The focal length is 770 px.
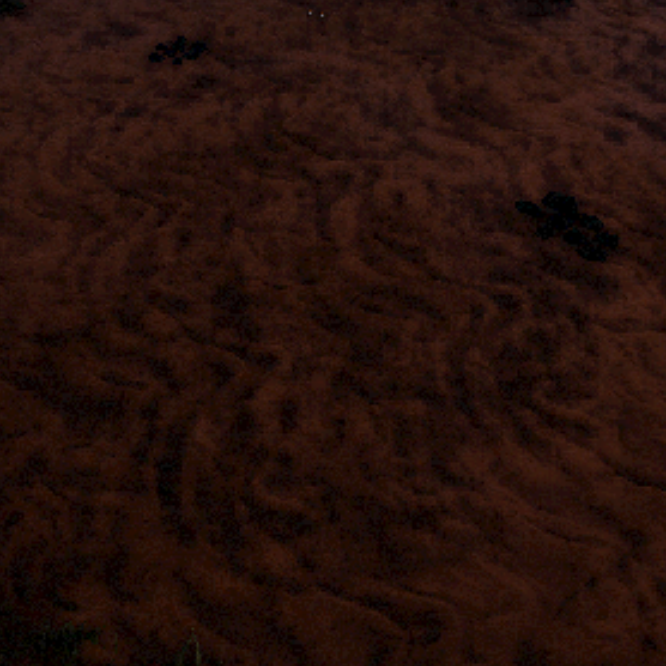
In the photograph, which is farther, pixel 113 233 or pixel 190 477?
pixel 113 233

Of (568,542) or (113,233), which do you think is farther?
(113,233)

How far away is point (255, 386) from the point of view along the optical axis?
347 centimetres

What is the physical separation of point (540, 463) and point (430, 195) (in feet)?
6.88

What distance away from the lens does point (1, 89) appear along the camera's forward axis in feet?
17.7

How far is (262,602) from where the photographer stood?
2.70 metres

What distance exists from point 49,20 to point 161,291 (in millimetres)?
3954

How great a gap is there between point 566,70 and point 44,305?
16.0 feet

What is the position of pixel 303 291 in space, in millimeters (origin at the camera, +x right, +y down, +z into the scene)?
(-173, -219, 4012)

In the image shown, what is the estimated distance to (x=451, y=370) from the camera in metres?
3.71

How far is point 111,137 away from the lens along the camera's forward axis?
16.5 feet

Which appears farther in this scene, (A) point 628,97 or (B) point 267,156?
(A) point 628,97

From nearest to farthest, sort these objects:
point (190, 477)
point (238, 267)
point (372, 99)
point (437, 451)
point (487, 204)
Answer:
point (190, 477) < point (437, 451) < point (238, 267) < point (487, 204) < point (372, 99)

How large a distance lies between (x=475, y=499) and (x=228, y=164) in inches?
109

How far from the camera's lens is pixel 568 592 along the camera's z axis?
2918 mm

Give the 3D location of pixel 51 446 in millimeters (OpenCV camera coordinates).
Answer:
(-1173, 472, 3062)

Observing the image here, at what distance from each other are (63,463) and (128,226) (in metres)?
1.72

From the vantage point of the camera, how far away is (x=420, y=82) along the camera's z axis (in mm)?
6106

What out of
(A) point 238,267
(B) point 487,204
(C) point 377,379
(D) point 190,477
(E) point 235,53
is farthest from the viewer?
(E) point 235,53

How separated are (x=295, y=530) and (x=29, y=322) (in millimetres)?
1696

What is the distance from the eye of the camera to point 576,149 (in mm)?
5545

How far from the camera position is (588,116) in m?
6.00

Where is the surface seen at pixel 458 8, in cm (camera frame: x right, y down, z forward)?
(116, -311, 754)
